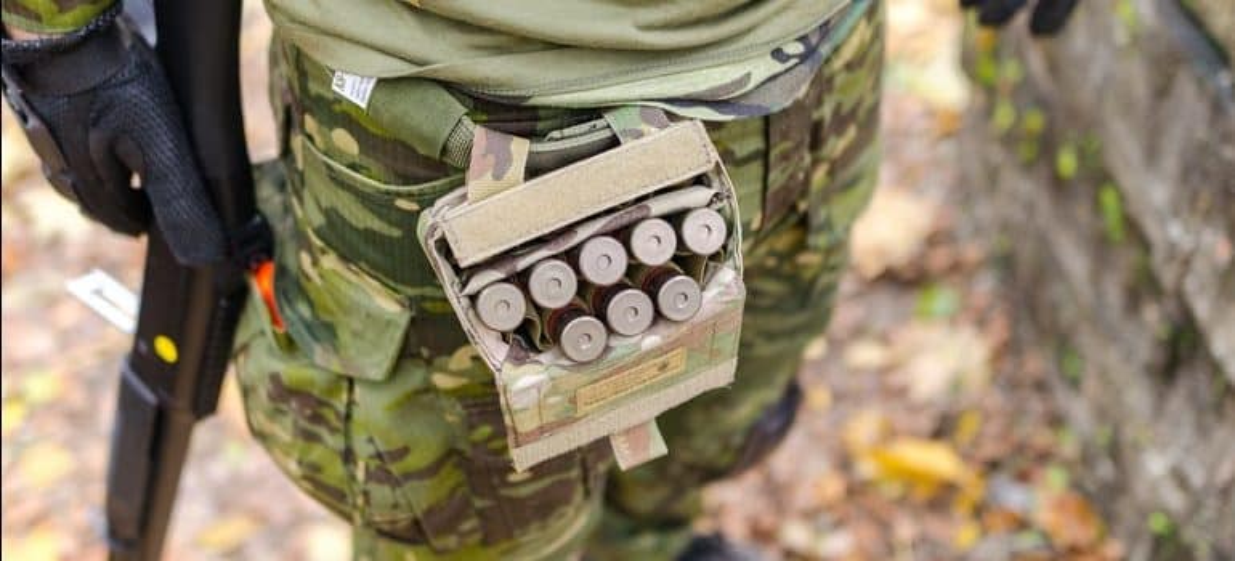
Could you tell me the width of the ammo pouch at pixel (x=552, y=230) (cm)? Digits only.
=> 14.1
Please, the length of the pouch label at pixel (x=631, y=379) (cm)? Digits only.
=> 5.8
